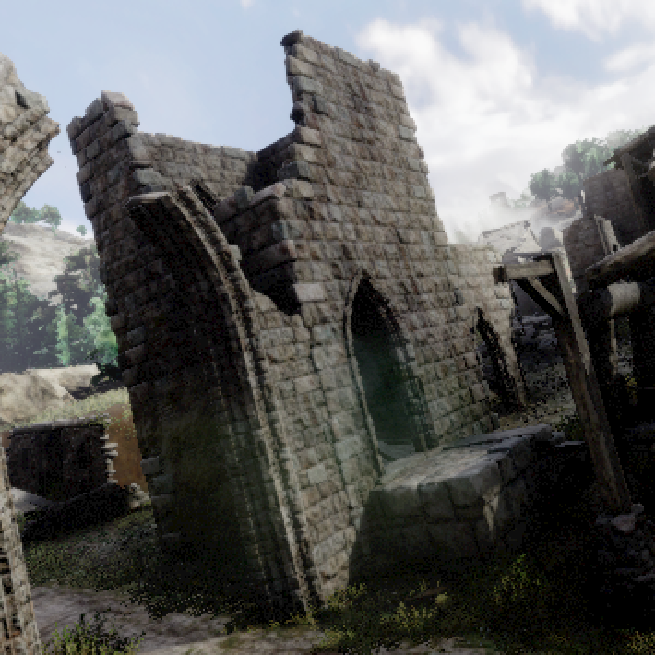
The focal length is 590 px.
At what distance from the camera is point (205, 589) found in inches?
452

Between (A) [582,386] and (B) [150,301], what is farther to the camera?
(B) [150,301]

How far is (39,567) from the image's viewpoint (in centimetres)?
1503

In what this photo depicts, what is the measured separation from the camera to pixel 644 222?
25.8 meters

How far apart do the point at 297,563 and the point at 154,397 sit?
6.23m

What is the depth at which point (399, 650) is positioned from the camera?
7.74 metres

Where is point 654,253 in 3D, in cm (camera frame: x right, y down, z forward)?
(487, -109, 803)

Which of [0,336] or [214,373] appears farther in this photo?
[0,336]

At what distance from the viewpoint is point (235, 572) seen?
471 inches

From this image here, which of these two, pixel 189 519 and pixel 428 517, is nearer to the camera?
pixel 428 517

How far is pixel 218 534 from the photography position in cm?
1320

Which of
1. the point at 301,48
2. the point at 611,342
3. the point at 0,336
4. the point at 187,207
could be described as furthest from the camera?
the point at 0,336

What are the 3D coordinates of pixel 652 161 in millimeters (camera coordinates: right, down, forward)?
(12761, -6524, 20982)

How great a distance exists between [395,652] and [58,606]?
24.3 feet

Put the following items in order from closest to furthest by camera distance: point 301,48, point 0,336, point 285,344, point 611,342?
1. point 611,342
2. point 285,344
3. point 301,48
4. point 0,336

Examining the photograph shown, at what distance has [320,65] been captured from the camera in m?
13.3

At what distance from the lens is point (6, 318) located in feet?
190

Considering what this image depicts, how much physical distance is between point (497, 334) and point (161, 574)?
11.5 m

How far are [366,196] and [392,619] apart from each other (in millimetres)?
8558

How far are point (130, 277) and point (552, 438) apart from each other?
10067mm

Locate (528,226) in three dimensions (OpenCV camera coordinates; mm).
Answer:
(18665, -9379, 51551)

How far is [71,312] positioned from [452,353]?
1779 inches

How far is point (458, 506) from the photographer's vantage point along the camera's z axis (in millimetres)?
9694
